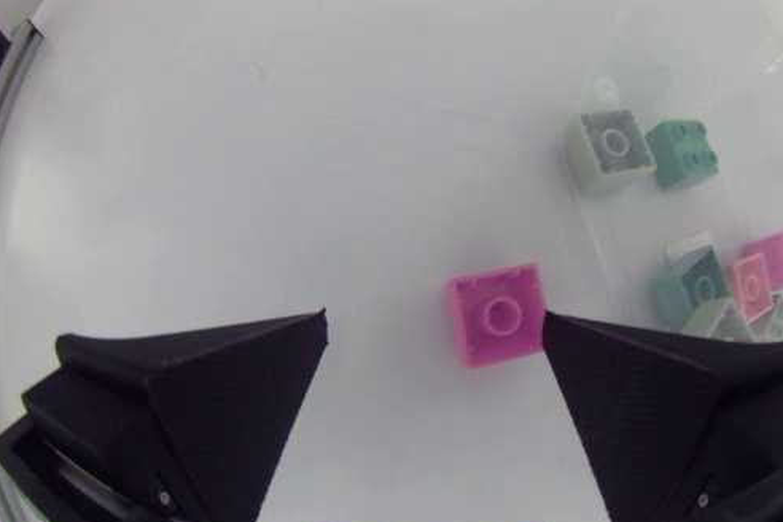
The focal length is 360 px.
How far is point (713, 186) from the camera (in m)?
0.168
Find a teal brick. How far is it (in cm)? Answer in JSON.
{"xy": [685, 156], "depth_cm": 14.4}
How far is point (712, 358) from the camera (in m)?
0.045
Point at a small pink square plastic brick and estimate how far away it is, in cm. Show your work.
Pixel: (494, 299)
Endpoints: (489, 273), (508, 360)
Apparent size = sqrt((508 - 489)^2 + (360 - 273)^2) = 89 px
True size: about 3.1 cm
Depth = focal length * true size / apparent size = 360 * 3.1 / 89 = 12.5 cm
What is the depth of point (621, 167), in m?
0.136
